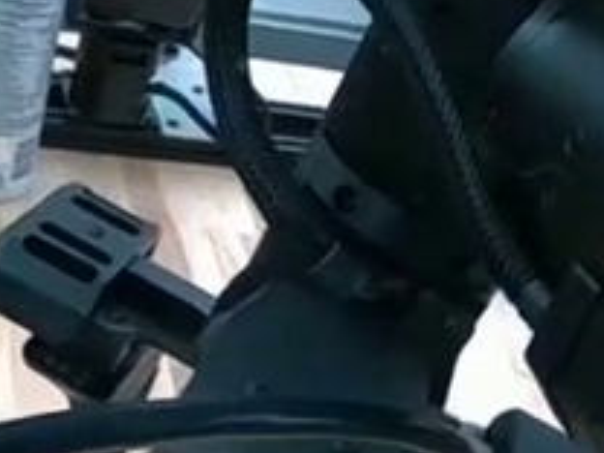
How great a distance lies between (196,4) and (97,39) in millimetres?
69

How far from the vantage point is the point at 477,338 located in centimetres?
62.8

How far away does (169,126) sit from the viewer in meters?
0.68

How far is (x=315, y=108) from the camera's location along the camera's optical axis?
790mm

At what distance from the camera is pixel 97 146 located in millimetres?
656

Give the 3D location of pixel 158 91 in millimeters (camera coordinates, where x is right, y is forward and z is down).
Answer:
(-107, 698, -98)

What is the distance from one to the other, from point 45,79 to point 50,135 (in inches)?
3.90

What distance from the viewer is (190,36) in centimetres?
65.2

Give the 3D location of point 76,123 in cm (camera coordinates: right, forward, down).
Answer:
(-15.7, 65.1, -7.2)

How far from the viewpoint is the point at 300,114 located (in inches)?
30.41

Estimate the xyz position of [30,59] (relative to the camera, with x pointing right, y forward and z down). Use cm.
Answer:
(-15.3, 52.9, -9.4)

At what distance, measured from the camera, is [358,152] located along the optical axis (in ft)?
0.69

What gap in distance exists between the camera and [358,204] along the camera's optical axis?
0.21 metres

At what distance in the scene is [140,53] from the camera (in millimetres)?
642

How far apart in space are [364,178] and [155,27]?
0.45m
